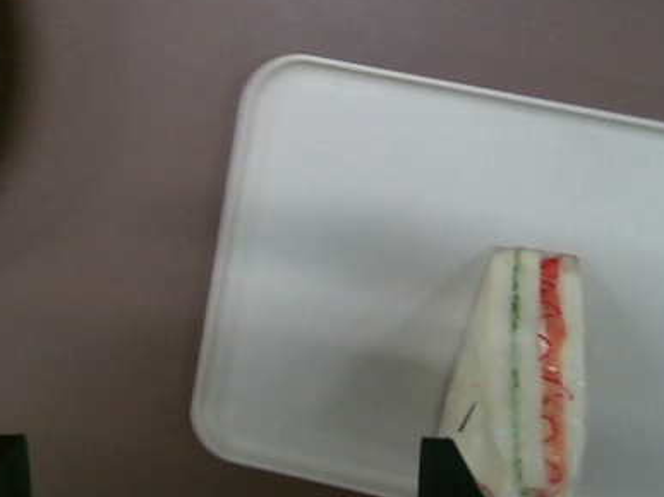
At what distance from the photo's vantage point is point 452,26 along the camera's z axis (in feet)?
1.225

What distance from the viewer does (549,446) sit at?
1.131 ft

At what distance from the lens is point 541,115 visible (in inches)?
15.06

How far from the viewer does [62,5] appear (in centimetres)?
38.0

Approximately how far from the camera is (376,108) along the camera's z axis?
1.267 ft

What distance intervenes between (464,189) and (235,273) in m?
0.148

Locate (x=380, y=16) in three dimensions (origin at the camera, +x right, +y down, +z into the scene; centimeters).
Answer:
(2.7, -13.1, 37.4)

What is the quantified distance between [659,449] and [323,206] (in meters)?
0.257

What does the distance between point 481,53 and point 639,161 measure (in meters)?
0.108

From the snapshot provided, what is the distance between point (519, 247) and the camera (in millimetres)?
398

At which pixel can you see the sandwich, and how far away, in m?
[531, 386], 0.358 m

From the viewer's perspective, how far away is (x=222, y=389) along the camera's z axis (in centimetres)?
43.6

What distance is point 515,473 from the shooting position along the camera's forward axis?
0.343 m

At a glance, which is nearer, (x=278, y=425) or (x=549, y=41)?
(x=549, y=41)

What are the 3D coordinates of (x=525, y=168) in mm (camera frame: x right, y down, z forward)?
(110, -46, 390)

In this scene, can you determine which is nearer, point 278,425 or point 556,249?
point 556,249

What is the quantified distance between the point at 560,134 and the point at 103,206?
0.908ft
